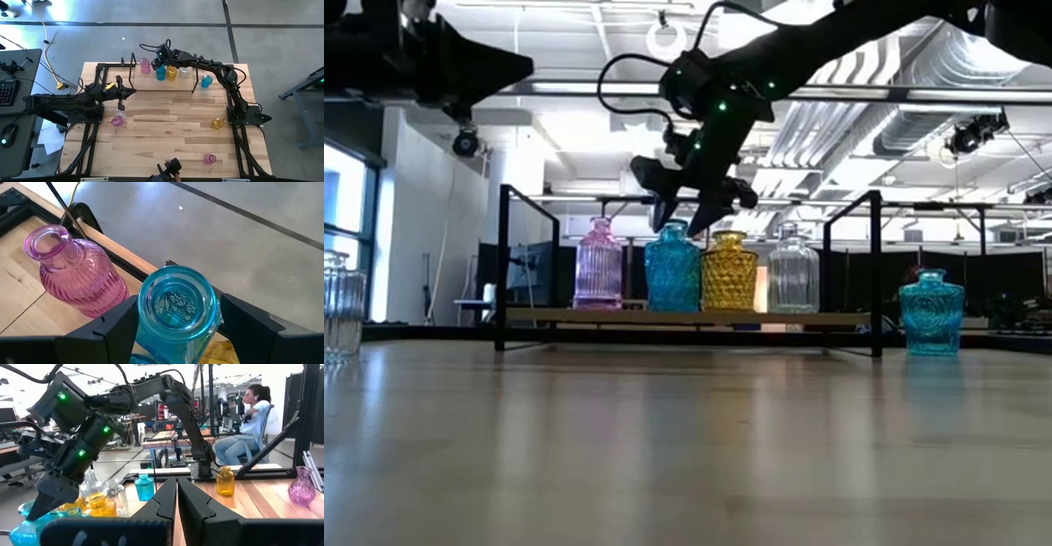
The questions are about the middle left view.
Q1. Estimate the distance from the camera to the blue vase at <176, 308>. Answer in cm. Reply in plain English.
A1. Maybe 11 centimetres.

